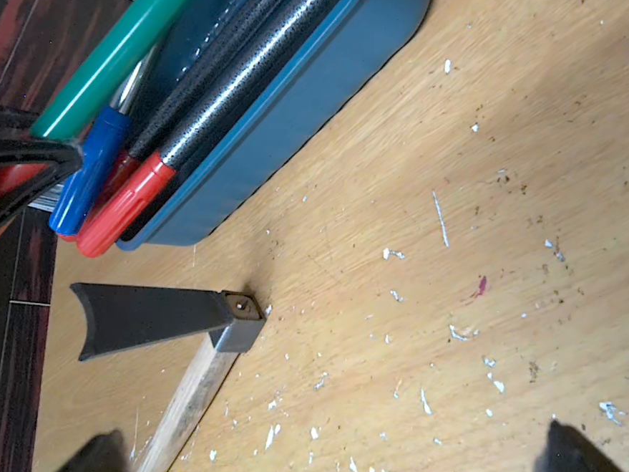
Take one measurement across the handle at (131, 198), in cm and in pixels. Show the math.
Real span ≈ 10.7 cm
Opposite edges: (81, 252), (164, 163)
Span in pixels = √((164 − 81)² + (252 − 163)²) = 122 px
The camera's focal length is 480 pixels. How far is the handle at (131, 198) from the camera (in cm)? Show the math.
Depth = focal length × real span ÷ span in pixels = 480 × 10.7 ÷ 122 = 42.1 cm
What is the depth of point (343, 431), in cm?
28.6
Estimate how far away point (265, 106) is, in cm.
30.8
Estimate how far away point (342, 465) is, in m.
0.281
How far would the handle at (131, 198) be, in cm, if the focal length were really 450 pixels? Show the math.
Depth = focal length × real span ÷ span in pixels = 450 × 10.7 ÷ 122 = 39.5 cm
